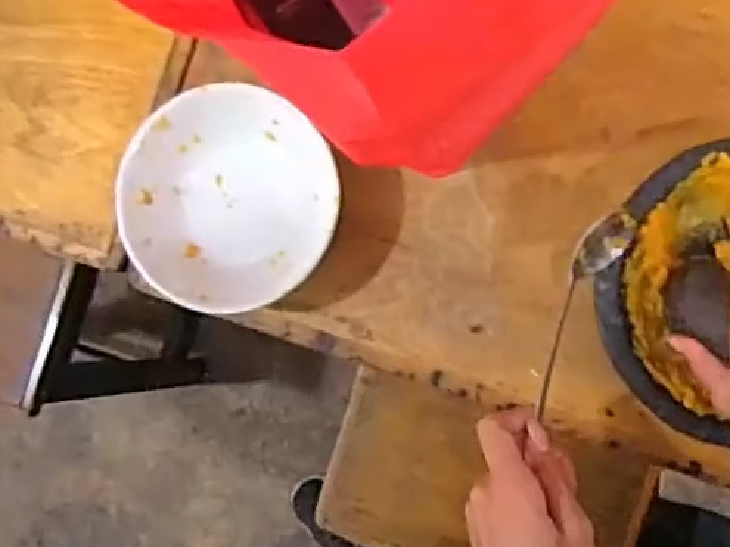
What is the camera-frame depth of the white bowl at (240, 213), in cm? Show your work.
Edge pixels: (229, 81), (229, 317)
True size across the view ~ 16.8 cm
Size in pixels = 317 - 81 = 236 px
Focal length ~ 850 px
Distance from the camera = focal length * true size / size in pixels = 850 * 16.8 / 236 = 60.5 cm
